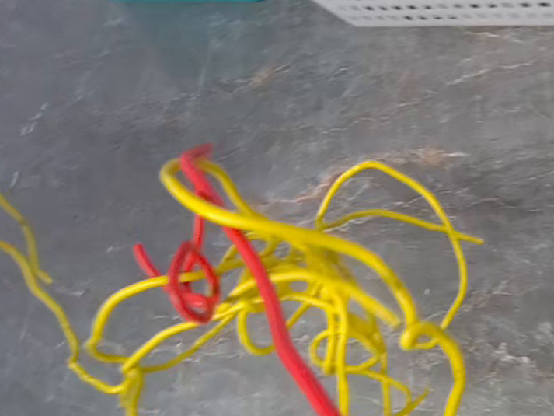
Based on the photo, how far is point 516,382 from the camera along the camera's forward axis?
241mm

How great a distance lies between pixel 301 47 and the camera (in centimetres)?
41.9

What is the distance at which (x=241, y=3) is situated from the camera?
48.0cm

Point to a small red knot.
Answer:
(192, 281)

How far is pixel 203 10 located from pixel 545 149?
1.095 feet

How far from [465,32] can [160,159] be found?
26.0 centimetres

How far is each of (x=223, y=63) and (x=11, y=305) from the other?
255mm

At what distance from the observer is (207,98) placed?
46.4 centimetres

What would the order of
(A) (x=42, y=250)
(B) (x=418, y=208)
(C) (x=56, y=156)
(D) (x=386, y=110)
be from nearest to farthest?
(B) (x=418, y=208) → (D) (x=386, y=110) → (A) (x=42, y=250) → (C) (x=56, y=156)

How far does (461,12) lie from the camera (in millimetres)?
302

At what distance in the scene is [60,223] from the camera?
20.60 inches

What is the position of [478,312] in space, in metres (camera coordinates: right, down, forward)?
(0.107, 0.053, 0.265)

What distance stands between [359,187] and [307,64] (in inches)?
4.39

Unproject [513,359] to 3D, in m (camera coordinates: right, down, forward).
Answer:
(0.119, 0.073, 0.245)

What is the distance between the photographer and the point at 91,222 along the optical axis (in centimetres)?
49.8

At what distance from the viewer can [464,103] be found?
314 millimetres

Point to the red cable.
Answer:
(332,412)

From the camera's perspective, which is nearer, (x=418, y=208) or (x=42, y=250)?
(x=418, y=208)

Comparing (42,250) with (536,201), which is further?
(42,250)
